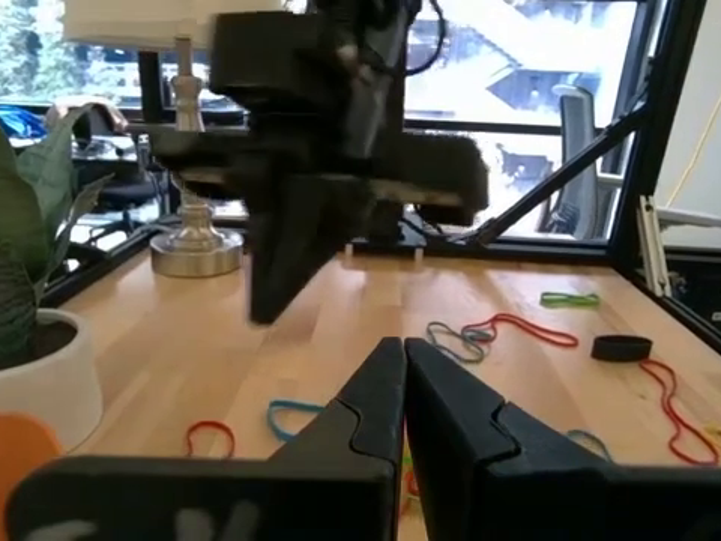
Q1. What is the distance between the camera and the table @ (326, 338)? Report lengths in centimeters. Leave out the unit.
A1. 49.3

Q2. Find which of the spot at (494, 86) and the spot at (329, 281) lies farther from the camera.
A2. spot at (494, 86)

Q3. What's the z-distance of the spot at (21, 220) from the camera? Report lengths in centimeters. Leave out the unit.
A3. 26.2

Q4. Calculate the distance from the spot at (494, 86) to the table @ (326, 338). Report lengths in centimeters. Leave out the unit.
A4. 305.8

